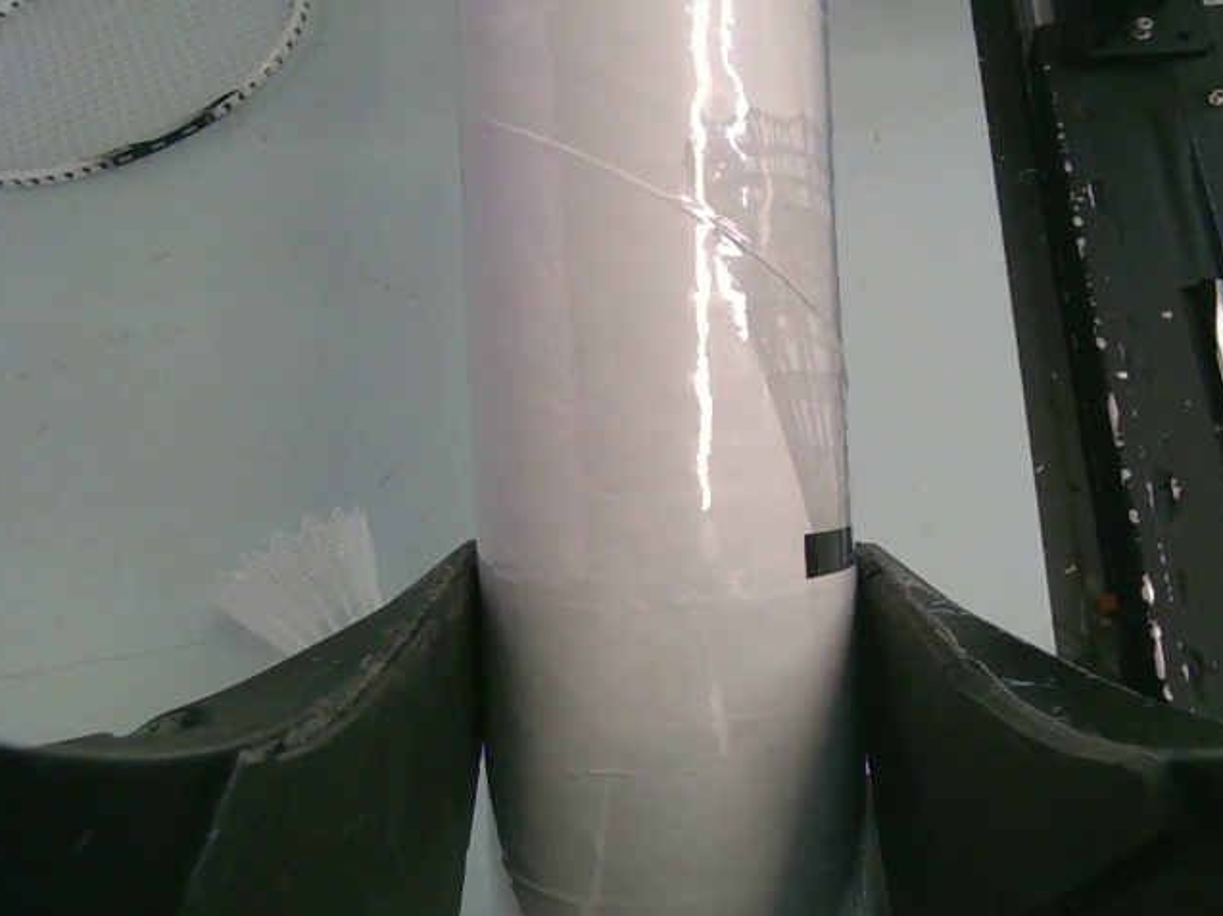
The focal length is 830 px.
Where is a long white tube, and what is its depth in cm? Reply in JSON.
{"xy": [644, 106], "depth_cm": 10.9}
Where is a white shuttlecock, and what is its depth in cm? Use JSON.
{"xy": [300, 590], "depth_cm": 34.4}
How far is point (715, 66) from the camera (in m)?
0.11
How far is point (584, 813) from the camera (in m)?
0.11
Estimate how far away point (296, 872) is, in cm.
6.8
